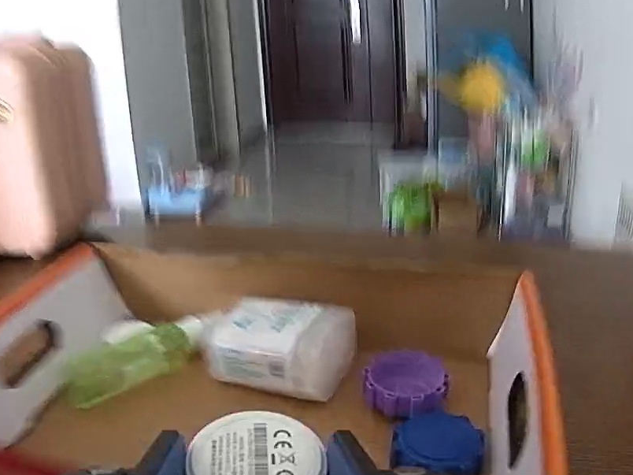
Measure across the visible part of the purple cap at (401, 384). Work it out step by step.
Actual size ≈ 5.1 cm
Endpoints: (364, 384), (448, 384)
Apparent size = 448 - 364 = 84 px
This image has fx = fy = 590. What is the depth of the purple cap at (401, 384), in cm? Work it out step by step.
Distance from the camera = focal length · actual size / apparent size = 590 · 5.1 / 84 = 35.8 cm
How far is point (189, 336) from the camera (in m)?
0.403
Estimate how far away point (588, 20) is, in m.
1.490
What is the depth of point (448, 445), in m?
0.291
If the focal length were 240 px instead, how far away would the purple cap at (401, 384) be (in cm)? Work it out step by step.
Distance from the camera = focal length · actual size / apparent size = 240 · 5.1 / 84 = 14.6 cm
